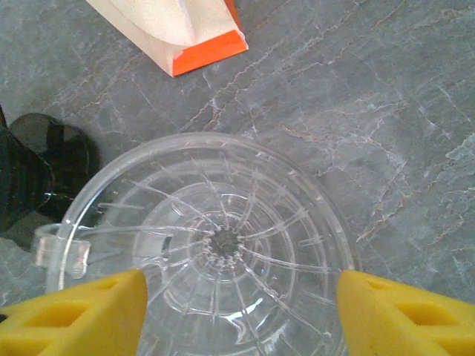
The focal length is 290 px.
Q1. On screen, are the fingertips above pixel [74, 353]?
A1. Yes.

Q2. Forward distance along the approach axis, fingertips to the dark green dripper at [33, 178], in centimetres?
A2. The dark green dripper at [33, 178] is 8.0 centimetres ahead.

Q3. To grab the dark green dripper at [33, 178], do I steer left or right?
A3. For the dark green dripper at [33, 178], it's left.

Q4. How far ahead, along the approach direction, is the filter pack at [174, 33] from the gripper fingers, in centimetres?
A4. Approx. 12.3 centimetres.

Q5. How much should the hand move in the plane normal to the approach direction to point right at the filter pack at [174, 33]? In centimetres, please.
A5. The alignment correction needed for the filter pack at [174, 33] in the gripper's frame is 4.0 centimetres to the left and 7.3 centimetres up.

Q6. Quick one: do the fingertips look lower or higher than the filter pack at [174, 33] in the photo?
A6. In the photo, the fingertips appear lower than the filter pack at [174, 33].

